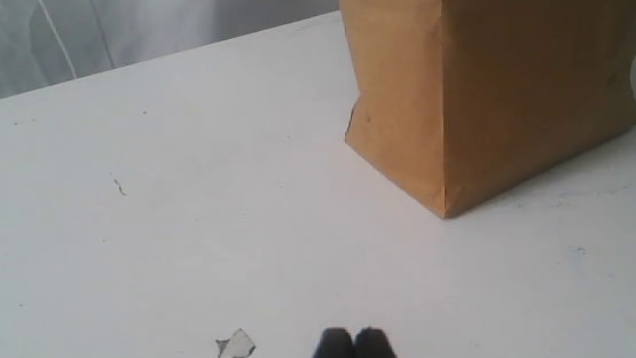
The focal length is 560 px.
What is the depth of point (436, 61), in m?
0.336
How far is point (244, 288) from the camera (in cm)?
35.9
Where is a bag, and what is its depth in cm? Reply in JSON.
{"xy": [497, 72], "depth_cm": 35.2}
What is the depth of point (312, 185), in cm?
44.9
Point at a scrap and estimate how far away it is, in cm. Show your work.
Position in the image: (235, 343)
Opposite edges: (217, 350), (251, 341)
Apparent size = √((251 − 217)² + (350 − 341)²) = 35 px
Actual size ≈ 2.0 cm
Depth = focal length × actual size ÷ apparent size = 560 × 2.0 ÷ 35 = 32.0 cm
